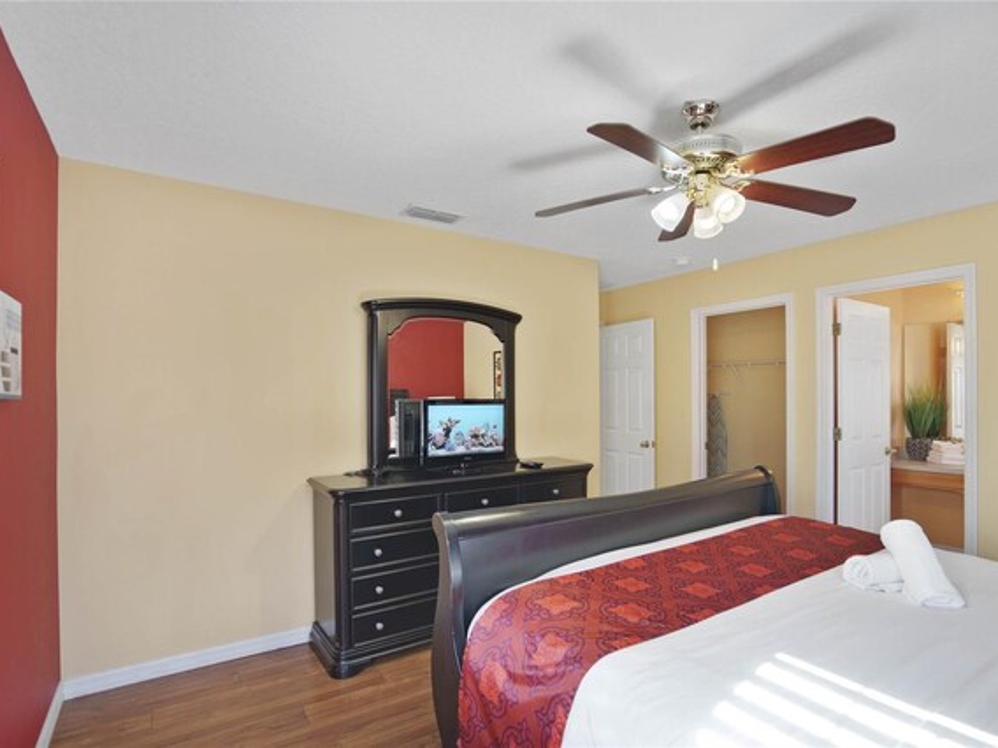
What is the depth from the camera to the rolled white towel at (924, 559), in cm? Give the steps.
Edges: (890, 520), (943, 608)
Real size parallel to the image plane ≈ 31.9 cm
Apparent size = √((943 − 890)² + (608 − 520)²) = 103 px
Focal length ≈ 550 px
Distance from the camera = focal length × real size / apparent size = 550 × 31.9 / 103 = 170.3 cm
